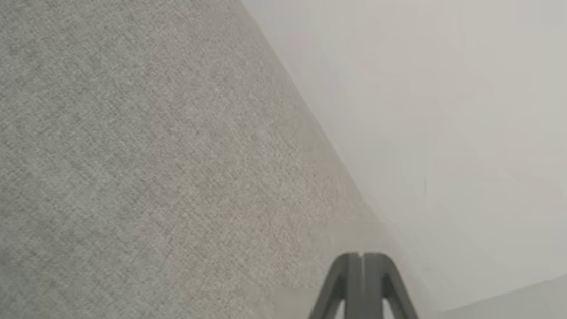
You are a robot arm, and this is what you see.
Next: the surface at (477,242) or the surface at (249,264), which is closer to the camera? The surface at (249,264).
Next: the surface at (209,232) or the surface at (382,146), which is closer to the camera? The surface at (209,232).
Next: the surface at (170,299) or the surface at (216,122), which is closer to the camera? The surface at (170,299).
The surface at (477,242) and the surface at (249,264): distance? 22.3 in.
